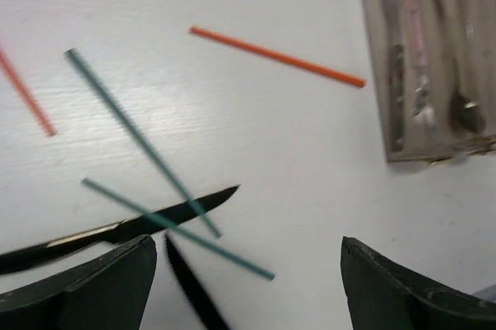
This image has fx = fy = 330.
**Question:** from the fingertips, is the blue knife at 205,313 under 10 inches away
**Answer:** Yep

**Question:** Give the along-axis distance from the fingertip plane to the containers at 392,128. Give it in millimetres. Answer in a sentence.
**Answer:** The along-axis distance from the fingertips to the containers at 392,128 works out to 223 millimetres.

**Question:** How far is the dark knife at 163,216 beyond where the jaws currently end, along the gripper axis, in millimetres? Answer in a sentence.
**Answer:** To be level with the dark knife at 163,216, the gripper must still advance 91 millimetres.

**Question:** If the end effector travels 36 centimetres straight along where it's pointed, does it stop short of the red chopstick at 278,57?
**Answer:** Nope

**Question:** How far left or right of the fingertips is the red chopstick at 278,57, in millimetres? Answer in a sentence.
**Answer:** The arm's lateral step to align the jaws with the red chopstick at 278,57 is 22 millimetres to the right.

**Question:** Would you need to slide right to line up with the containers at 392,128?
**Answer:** Yep

